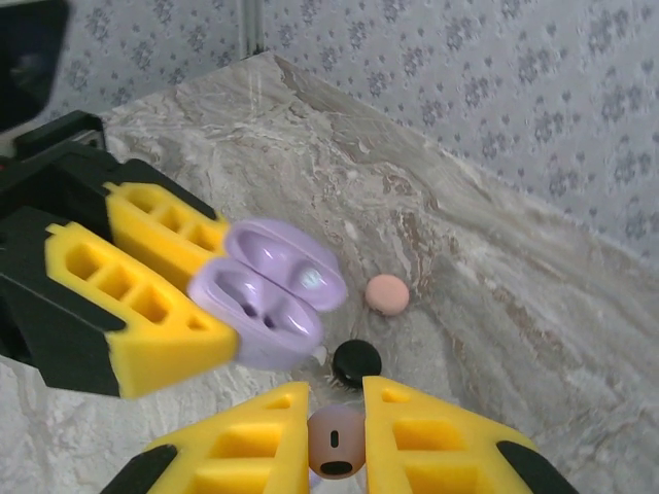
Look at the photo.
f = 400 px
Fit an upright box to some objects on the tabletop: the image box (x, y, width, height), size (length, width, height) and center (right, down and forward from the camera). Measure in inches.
- pink round object: [366, 274, 44, 42]; [1.8, 1.7, 0.8]; [2.5, 2.3, 18.0] in

